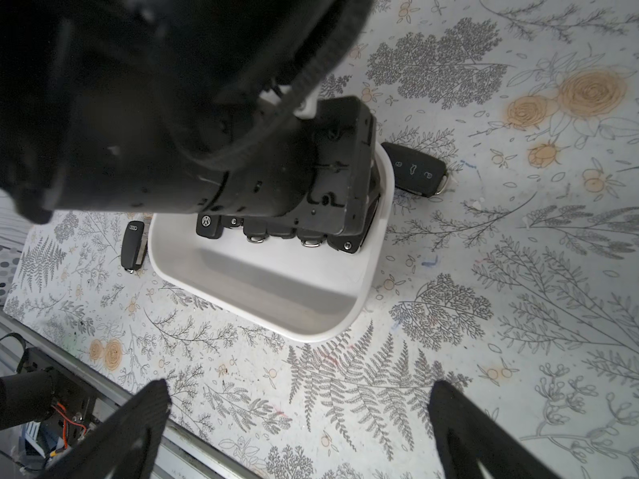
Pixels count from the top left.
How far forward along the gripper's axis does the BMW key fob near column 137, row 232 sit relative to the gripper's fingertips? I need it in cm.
28.1 cm
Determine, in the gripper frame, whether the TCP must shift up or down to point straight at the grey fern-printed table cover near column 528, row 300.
down
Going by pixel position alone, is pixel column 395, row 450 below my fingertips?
yes
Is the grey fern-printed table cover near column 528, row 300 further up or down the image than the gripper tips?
up
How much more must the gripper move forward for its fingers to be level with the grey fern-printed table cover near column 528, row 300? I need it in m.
0.103 m
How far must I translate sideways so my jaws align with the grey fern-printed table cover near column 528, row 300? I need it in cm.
17.3 cm to the right
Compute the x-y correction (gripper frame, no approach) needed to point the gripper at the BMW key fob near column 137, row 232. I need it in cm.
22.8 cm to the left, then 7.1 cm down
